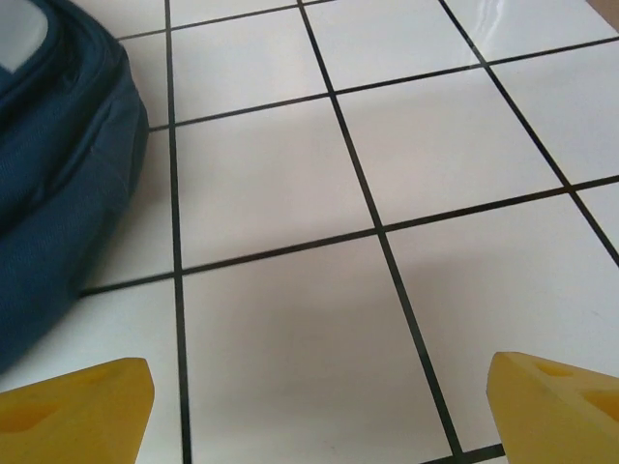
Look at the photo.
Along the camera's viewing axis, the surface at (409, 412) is 148 mm out.
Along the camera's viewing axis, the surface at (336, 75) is 245 mm out.
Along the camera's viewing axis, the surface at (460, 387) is 151 mm out.
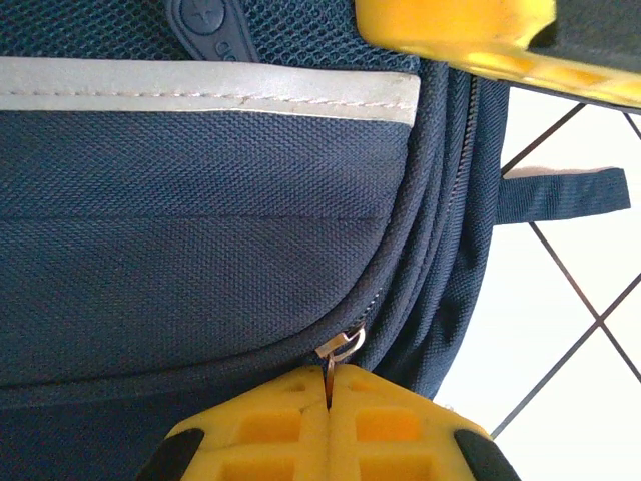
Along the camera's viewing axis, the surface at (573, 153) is 224 mm out.
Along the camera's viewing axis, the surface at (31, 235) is 82 mm out.
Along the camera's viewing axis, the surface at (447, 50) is 70 mm out.
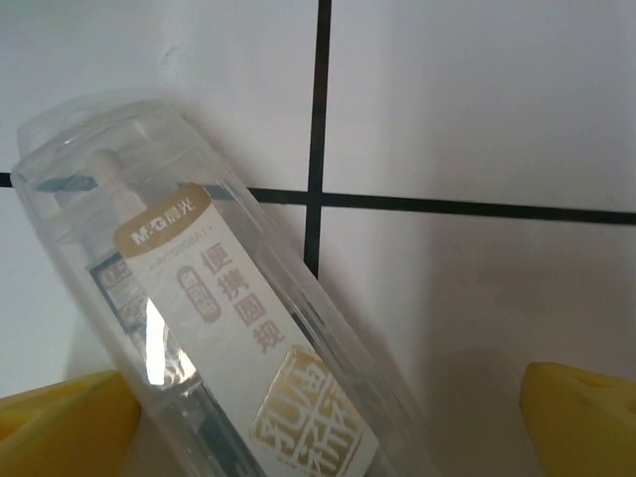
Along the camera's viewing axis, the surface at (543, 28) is 118 mm out.
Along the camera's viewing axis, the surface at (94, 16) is 110 mm out.
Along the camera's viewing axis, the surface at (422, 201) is 107 mm out.
